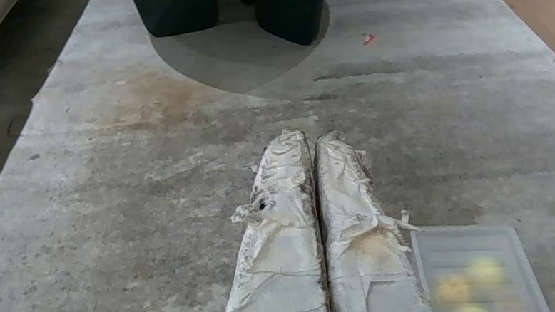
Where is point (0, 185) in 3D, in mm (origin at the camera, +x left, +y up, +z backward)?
(651, -70, -1068)

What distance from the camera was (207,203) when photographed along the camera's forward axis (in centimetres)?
99.5

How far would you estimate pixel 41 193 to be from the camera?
104.2 cm

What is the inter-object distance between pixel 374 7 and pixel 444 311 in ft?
3.94

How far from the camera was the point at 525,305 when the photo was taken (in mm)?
730

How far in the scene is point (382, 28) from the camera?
1.52m

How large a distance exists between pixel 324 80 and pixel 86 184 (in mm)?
688

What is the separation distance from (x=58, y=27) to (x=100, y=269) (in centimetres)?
110.5

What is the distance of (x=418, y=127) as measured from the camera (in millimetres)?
1149

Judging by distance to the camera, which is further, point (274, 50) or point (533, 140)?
point (274, 50)

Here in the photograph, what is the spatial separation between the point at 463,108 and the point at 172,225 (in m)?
0.78

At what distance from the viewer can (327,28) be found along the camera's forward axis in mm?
1537

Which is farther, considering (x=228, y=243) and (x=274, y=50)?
(x=274, y=50)

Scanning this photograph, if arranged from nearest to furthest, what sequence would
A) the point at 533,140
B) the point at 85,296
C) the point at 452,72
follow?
the point at 85,296 < the point at 533,140 < the point at 452,72

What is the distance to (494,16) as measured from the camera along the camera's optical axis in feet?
5.10

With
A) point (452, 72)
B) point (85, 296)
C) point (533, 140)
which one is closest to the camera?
point (85, 296)

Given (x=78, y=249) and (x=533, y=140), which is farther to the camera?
(x=533, y=140)

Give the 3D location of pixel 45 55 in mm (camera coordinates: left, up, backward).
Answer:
(756, 327, -1501)

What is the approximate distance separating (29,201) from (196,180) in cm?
37.7

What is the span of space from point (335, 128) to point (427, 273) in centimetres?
45.0

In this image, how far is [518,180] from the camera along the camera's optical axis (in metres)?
1.01

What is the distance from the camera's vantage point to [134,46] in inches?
59.56

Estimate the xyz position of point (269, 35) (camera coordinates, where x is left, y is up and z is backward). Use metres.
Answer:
(0.029, 0.389, -1.521)
